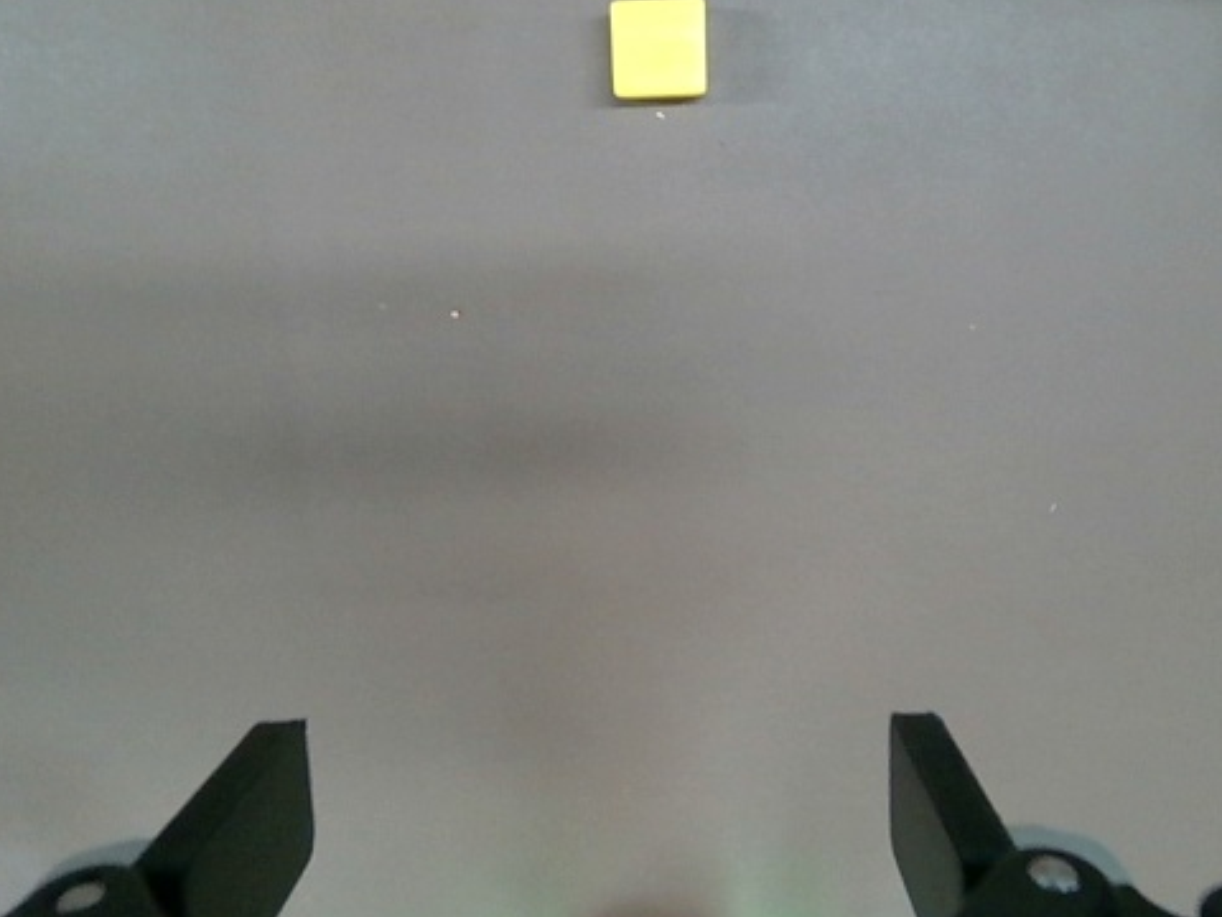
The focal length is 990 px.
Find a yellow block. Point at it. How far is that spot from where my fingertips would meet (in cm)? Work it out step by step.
Where the fingertips would meet: at (600, 734), depth ≈ 16.4 cm
Yellow block: at (655, 34), depth ≈ 52.0 cm
Ahead = object depth - fingertip depth = 52.0 - 16.4 = 35.6 cm
Right of the fingertips ≈ 0.5 cm
Down from the fingertips ≈ -24.0 cm
Distance = √(ahead² + right² + down²) = √(35.6² + 0.5² + (-24.0)²) = 42.9 cm
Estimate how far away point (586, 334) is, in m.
0.606
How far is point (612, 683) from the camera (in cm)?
66.3
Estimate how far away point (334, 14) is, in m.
0.568
